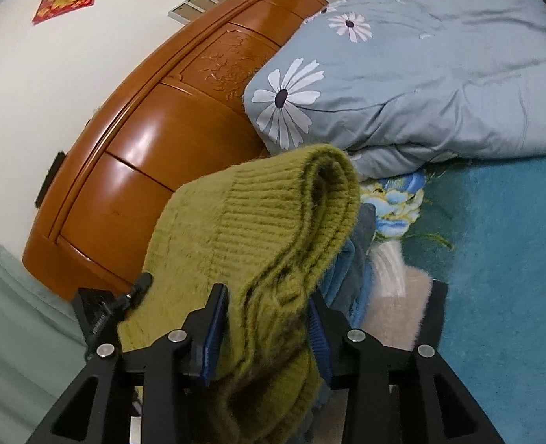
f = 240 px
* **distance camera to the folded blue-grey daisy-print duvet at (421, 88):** 32.1 centimeters.
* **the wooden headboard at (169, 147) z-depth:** 55.5 centimeters.
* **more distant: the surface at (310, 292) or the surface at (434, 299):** The surface at (434, 299).
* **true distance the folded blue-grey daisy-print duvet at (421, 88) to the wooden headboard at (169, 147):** 58.1 centimeters.
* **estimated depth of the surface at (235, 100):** 63.7 centimeters.
